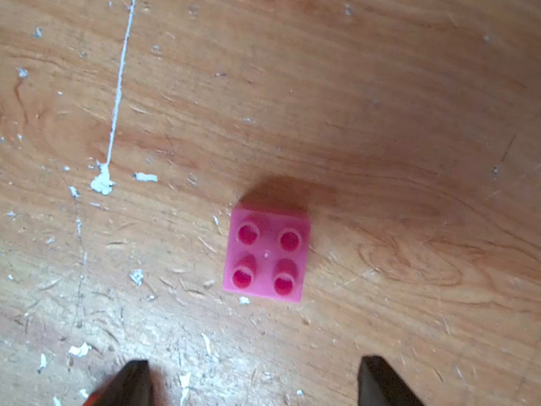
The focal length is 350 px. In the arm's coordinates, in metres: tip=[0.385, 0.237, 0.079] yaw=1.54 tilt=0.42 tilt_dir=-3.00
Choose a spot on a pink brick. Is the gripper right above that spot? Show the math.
Pink brick: at (270, 236)
Where the gripper would land: (268, 289)
Error right in the image: about 0.001 m
Error up in the image: about 0.027 m
Image right, in the arm's axes = (cos(yaw), sin(yaw)) = (cos(1.54), sin(1.54)) = (0.031, 1.000)
Image up, in the arm's axes = (-sin(yaw), cos(yaw)) = (-1.000, 0.031)
Move = error right * image right + error up * image up = 0.001 * (0.031, 1.000) + 0.027 * (-1.000, 0.031) = (-0.027, 0.002) m
Target = tip + move = (0.385, 0.237) + (-0.027, 0.002) = (0.358, 0.239) m
Length of the move = sqrt((-0.027)^2 + 0.002^2) = 0.027 m
Lined up (within 0.02 m)? 0.027 >= 0.02, so no
